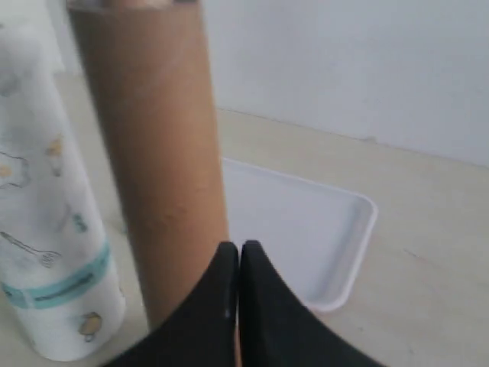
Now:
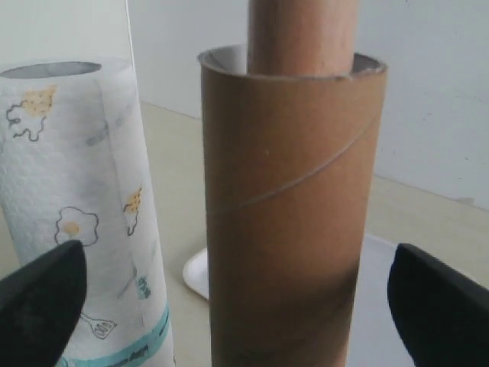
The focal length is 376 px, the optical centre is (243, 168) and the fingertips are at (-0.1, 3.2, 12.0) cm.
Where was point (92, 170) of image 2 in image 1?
[10, 118]
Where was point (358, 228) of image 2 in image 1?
[209, 124]
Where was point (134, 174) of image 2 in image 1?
[52, 122]
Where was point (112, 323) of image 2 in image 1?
[56, 253]
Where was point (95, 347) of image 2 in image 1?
[44, 275]
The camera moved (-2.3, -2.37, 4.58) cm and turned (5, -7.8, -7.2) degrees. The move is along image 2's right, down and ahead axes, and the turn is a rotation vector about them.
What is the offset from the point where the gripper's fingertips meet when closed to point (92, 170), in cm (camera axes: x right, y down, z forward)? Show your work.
Match in image 1: (10, 118)
Lens distortion: small
Without the rotation = (10, 118) rotated by (-5, 7.8, 7.2) degrees = (83, 130)
Shift in y = 130 - 170 = -40 px
Pixels from centre = 130 - 168 = -38 px
Depth = (focal length × move down - pixels from centre × move ahead) / shift = (376 × (-2.37) - (-38) × 4.58) / (-40) = (-891.12 - (-174.04)) / (-40) = -717.08 / (-40) = 17.9 cm
Right of the camera = (x - centre x) × depth / focal length = (92 - 243) × 17.9 / 376 = -7.2 cm
Down from the camera = (y - centre y) × depth / focal length = (170 - 168) × 17.9 / 376 = 0.1 cm
From the fingertips = (right, down, depth) - fingertips = (-7.2, 0.1, 17.9) - (-0.1, 3.2, 12.0) = (-7.1, -3.1, 5.9) cm
Is that point where the fingertips would close? no
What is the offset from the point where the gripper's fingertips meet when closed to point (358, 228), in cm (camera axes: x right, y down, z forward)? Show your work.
Match in image 1: (209, 124)
Lens distortion: small
Without the rotation = (209, 124) rotated by (-5, 7.8, 7.2) degrees = (264, 156)
Shift in x = 264 - 358 = -94 px
Pixels from centre = 264 - 243 = 21 px
Depth = (focal length × move right - pixels from centre × move ahead) / shift = (376 × (-2.3) - 21 × 4.58) / (-94) = (-864.8 - 96.18) / (-94) = -960.98 / (-94) = 10.2 cm
Right of the camera = (x - centre x) × depth / focal length = (358 - 243) × 10.2 / 376 = 3.1 cm
Down from the camera = (y - centre y) × depth / focal length = (228 - 168) × 10.2 / 376 = 1.6 cm
From the fingertips = (right, down, depth) - fingertips = (3.1, 1.6, 10.2) - (-0.1, 3.2, 12.0) = (3.2, -1.6, -1.8) cm
Is that point where the fingertips would close? no
